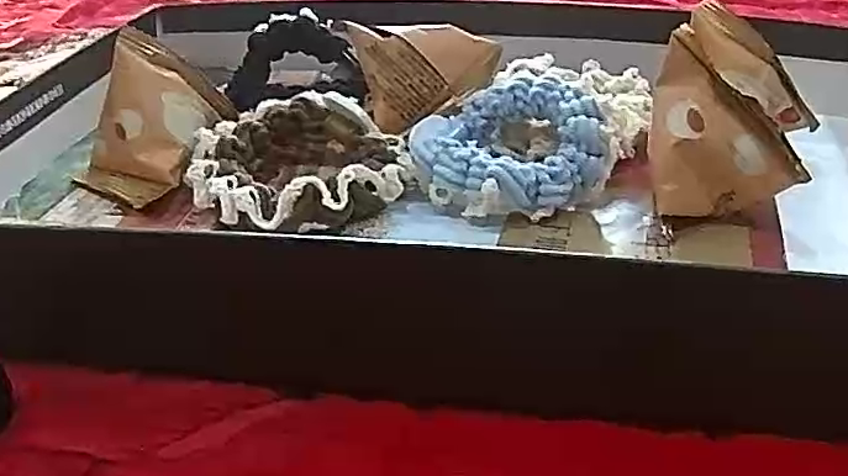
The width of the light blue scrunchie at (463, 162) is 2.3 inches.
